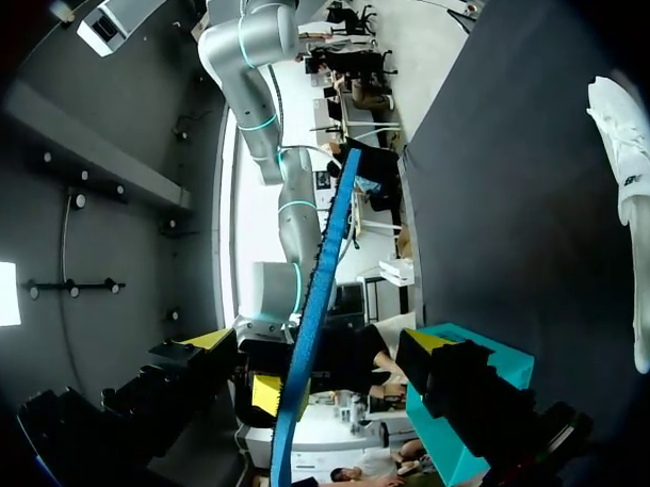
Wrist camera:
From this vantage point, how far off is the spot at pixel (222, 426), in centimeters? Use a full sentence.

The spot at pixel (222, 426) is at a depth of 246.6 centimeters.

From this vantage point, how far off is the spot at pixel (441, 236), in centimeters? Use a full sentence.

The spot at pixel (441, 236) is at a depth of 63.2 centimeters.

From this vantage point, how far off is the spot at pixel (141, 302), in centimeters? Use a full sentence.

The spot at pixel (141, 302) is at a depth of 196.8 centimeters.

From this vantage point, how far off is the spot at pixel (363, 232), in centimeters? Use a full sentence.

The spot at pixel (363, 232) is at a depth of 305.9 centimeters.

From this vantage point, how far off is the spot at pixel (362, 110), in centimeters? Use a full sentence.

The spot at pixel (362, 110) is at a depth of 302.5 centimeters.

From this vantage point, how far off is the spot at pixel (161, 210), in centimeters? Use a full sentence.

The spot at pixel (161, 210) is at a depth of 247.3 centimeters.

